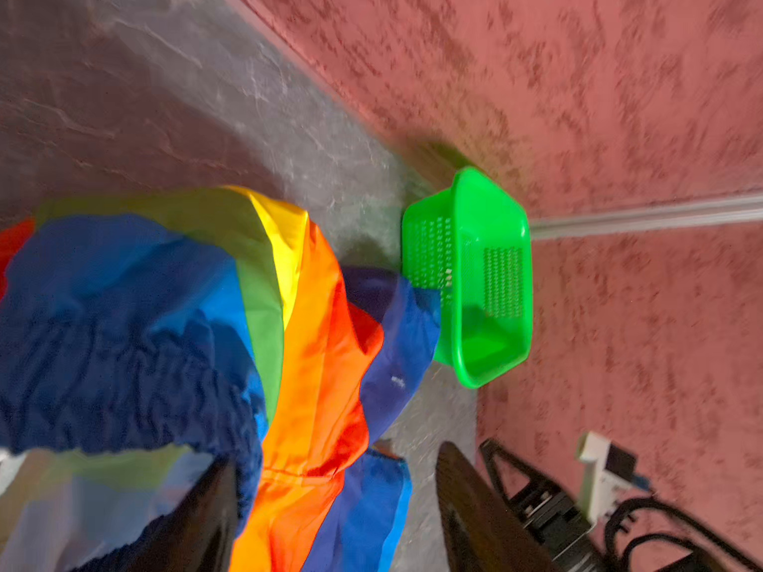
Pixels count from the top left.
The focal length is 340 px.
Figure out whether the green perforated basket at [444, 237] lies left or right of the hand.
Easy: right.
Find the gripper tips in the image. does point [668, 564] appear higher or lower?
In the image, point [668, 564] appears lower than the gripper tips.
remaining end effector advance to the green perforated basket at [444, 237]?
Still 323 millimetres.
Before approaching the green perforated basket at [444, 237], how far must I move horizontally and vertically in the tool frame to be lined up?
Go 133 millimetres right and 62 millimetres down.
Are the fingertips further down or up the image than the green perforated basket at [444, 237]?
The fingertips are further down in the image.
